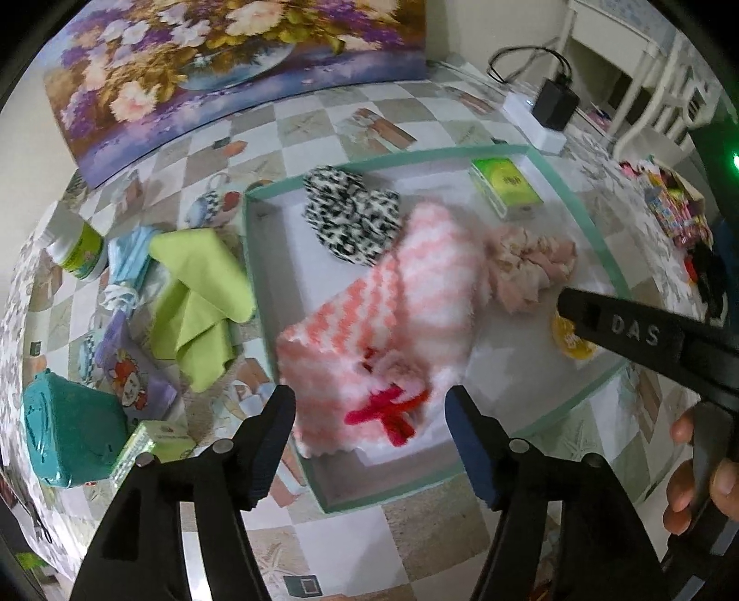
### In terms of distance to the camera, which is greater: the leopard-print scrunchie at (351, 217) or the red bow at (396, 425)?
The leopard-print scrunchie.

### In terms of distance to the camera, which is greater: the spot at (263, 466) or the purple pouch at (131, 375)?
The purple pouch at (131, 375).

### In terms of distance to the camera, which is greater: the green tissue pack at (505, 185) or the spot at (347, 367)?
The green tissue pack at (505, 185).

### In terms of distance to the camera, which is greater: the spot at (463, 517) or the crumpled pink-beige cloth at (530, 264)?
The crumpled pink-beige cloth at (530, 264).

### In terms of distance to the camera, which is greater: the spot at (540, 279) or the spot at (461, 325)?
The spot at (540, 279).

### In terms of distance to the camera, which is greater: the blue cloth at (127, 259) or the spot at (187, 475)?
The blue cloth at (127, 259).

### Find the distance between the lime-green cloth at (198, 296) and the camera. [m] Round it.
0.19 m.

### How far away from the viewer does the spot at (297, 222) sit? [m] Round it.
0.22 m.

